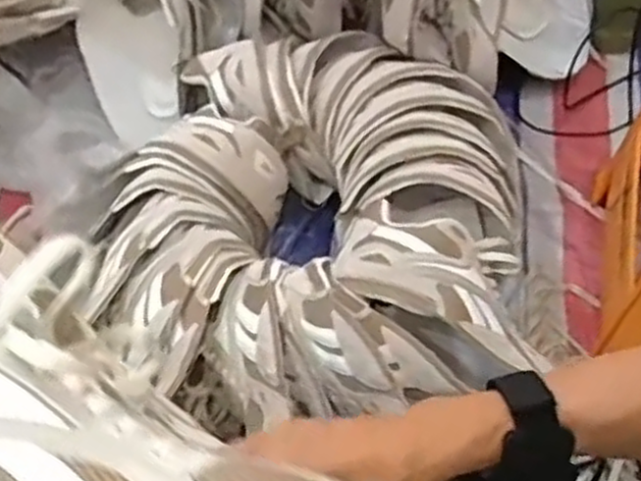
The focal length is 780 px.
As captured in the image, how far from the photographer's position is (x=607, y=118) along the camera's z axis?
3.202ft

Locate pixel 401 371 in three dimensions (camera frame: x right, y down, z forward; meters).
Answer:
(0.072, 0.115, 0.671)

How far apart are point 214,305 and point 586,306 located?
419 mm

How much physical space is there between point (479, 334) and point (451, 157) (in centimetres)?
19.4

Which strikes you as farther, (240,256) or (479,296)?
(240,256)

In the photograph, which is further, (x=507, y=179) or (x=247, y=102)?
(x=247, y=102)

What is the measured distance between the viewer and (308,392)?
0.68 m

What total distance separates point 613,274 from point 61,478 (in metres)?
0.62

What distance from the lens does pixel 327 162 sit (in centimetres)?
89.0

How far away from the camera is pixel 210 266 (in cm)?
75.3

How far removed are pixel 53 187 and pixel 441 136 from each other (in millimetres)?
455

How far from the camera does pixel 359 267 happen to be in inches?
27.57

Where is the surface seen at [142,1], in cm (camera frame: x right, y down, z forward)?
(-21.4, -28.9, 102.7)

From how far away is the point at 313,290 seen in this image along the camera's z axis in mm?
706

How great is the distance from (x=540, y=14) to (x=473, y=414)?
2.598 ft

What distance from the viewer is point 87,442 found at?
29.3 centimetres

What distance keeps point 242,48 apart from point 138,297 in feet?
1.02

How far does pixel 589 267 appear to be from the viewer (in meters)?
0.89

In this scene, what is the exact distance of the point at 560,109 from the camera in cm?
98.5

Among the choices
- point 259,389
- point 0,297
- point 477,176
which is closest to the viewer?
point 0,297

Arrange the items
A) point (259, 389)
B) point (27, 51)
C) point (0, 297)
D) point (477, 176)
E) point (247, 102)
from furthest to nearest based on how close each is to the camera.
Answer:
point (27, 51), point (247, 102), point (477, 176), point (259, 389), point (0, 297)

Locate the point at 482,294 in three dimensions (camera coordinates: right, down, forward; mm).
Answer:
(149, 50, 704)

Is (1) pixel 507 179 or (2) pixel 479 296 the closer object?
(2) pixel 479 296
